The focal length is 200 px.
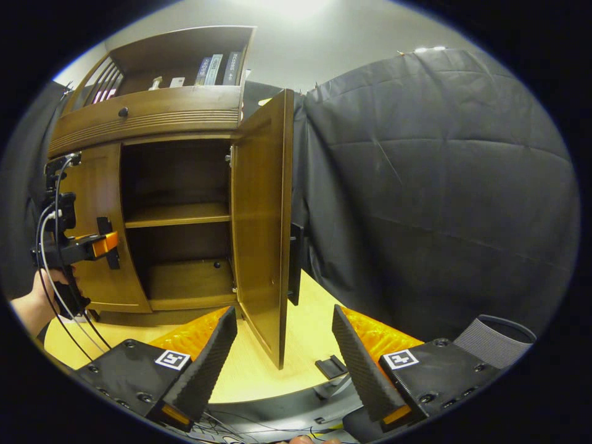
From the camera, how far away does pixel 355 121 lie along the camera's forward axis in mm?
863

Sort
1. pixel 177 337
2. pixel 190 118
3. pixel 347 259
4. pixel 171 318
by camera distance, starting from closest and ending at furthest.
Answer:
pixel 177 337 → pixel 190 118 → pixel 171 318 → pixel 347 259

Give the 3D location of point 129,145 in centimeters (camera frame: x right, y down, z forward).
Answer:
(-38.0, -20.6, 30.0)

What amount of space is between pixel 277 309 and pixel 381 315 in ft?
2.93

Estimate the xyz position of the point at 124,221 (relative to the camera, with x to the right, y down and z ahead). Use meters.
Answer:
(-0.392, -0.006, 0.326)

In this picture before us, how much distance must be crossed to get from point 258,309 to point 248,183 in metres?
0.25

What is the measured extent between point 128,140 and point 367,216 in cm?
95.4

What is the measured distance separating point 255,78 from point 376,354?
1556 millimetres

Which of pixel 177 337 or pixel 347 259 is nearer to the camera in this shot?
pixel 177 337

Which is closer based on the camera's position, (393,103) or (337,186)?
(393,103)

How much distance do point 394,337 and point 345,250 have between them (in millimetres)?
1011

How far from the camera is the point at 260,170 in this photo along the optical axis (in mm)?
238

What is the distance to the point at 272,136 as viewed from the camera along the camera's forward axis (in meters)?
0.19

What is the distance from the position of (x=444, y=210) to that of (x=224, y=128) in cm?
77.3

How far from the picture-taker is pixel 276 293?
23.2 centimetres

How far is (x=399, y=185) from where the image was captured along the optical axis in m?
0.74

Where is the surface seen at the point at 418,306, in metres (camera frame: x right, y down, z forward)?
(0.564, 0.428, 0.695)

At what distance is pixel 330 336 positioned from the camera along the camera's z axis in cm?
47.5

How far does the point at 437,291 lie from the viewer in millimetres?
626

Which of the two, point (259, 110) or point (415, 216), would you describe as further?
point (415, 216)

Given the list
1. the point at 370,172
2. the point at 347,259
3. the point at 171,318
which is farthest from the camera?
the point at 347,259

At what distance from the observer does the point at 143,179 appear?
591mm

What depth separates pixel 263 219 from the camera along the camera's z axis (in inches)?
9.60
